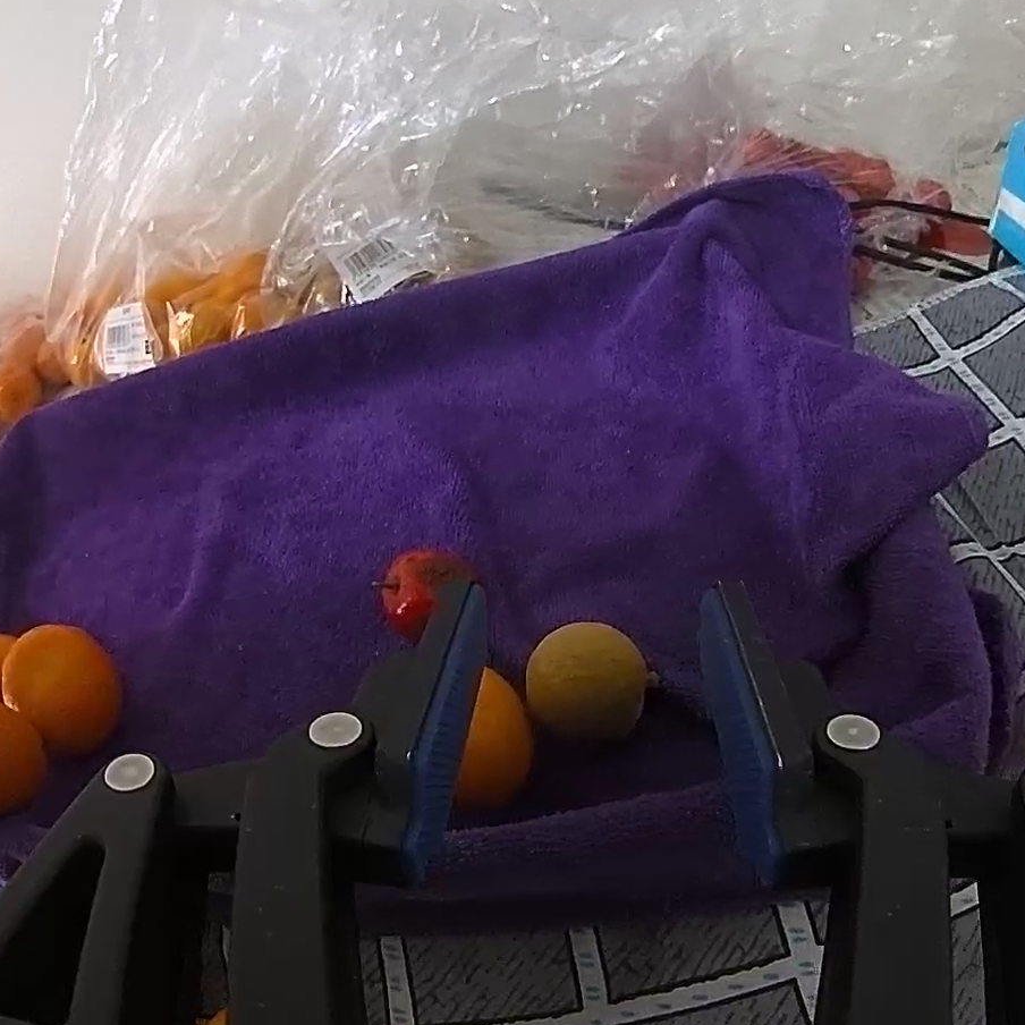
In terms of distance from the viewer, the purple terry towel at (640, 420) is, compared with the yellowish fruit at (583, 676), farther.
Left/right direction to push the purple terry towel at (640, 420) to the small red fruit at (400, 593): left.
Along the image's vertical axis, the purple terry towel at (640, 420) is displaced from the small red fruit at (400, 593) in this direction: up.
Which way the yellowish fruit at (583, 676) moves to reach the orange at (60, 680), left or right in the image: left.
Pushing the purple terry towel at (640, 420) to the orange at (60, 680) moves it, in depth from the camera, closer
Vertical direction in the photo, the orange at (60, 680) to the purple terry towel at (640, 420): up.
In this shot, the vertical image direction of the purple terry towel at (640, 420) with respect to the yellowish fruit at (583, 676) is up.
